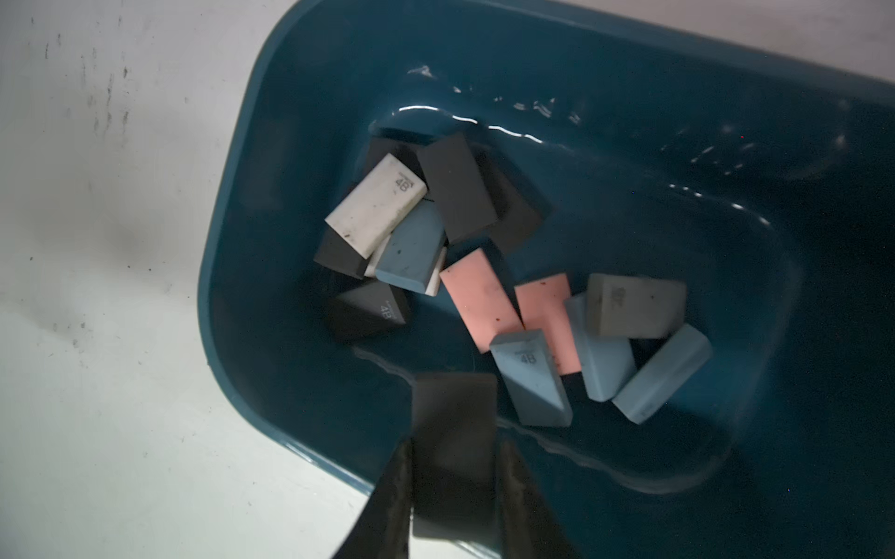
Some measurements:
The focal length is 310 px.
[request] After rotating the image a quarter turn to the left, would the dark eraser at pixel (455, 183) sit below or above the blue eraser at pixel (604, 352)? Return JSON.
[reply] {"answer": "below"}
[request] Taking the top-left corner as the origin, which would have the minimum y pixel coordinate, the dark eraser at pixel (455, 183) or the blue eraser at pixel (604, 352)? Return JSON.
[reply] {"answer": "the dark eraser"}
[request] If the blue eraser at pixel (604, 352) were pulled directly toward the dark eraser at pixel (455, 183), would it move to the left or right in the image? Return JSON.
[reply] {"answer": "left"}
